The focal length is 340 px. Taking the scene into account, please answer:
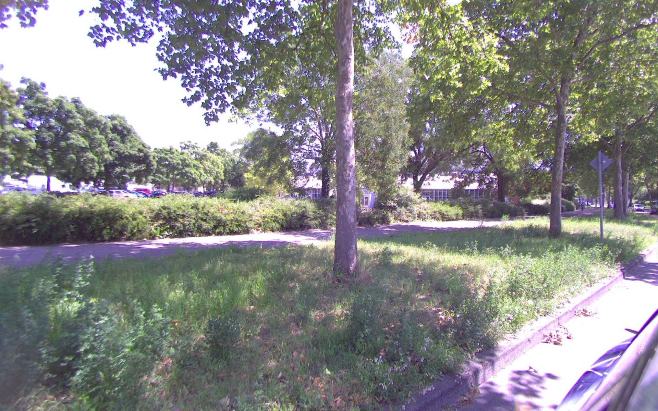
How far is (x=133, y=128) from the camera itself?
130ft

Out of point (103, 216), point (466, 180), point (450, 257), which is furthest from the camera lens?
point (466, 180)

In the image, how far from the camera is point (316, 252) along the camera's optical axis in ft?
26.7

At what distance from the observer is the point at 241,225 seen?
12.3 metres

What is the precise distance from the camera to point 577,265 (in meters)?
6.59

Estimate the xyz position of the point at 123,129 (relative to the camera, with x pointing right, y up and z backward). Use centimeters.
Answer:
(-2167, 745, -3658)

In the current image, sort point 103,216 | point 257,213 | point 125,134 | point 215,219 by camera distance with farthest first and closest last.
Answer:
point 125,134
point 257,213
point 215,219
point 103,216

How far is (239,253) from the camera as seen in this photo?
24.7 feet

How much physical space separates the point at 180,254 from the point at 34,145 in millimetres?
30385

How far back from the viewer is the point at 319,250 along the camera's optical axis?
8338 millimetres

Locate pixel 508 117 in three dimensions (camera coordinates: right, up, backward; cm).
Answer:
(894, 392, -1651)

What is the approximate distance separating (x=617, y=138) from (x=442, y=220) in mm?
19794

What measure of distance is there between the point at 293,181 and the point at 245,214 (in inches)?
287

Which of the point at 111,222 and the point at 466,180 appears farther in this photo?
the point at 466,180

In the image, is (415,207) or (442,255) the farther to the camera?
(415,207)

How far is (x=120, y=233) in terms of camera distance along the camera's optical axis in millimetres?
10185

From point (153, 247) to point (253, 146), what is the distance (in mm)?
14976

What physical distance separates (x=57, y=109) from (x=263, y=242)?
27890mm

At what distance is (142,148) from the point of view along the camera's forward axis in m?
38.1

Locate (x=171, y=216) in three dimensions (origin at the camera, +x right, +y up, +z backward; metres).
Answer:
(-4.91, -0.46, -10.88)

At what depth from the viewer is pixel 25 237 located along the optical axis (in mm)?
8923

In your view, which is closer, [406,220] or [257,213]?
[257,213]

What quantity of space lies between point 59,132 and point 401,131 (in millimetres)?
29493
